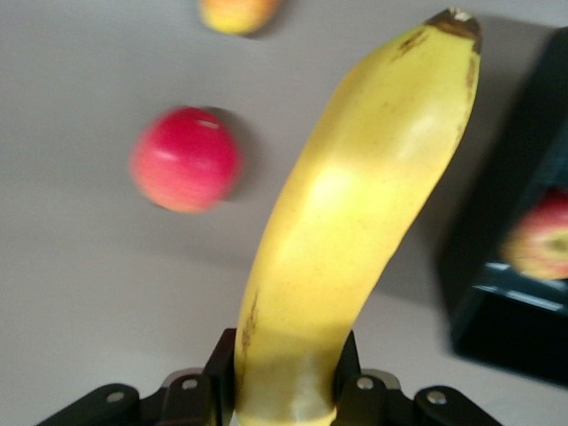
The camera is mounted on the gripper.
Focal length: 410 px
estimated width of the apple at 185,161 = 8 centimetres
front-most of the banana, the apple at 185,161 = the banana
